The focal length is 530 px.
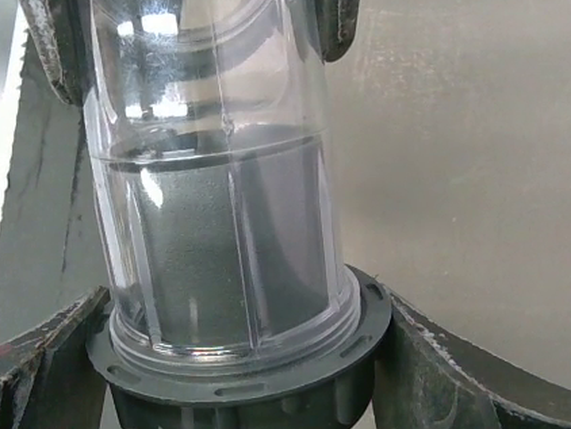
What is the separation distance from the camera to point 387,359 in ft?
0.383

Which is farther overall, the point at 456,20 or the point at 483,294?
the point at 456,20

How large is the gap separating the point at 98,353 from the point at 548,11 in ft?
0.960

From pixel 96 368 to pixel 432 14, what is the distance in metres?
0.278

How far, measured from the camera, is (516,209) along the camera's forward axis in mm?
277

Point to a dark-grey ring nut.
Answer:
[229, 403]

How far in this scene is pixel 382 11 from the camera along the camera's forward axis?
0.315 meters

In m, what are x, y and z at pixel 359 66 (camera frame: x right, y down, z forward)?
(0.042, -0.085, 0.312)

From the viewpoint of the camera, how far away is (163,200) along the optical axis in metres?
0.091

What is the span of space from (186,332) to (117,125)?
3.9 centimetres

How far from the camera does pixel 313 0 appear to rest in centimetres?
10.0

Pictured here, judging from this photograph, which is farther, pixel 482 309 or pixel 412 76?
pixel 412 76

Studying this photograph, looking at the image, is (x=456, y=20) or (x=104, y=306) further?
(x=456, y=20)

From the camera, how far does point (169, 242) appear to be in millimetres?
93

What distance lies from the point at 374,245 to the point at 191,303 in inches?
8.09

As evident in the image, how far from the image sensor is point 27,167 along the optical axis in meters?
0.346

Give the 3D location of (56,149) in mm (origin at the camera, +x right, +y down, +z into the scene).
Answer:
(-152, -43, 344)

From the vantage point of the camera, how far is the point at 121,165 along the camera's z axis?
0.094 meters
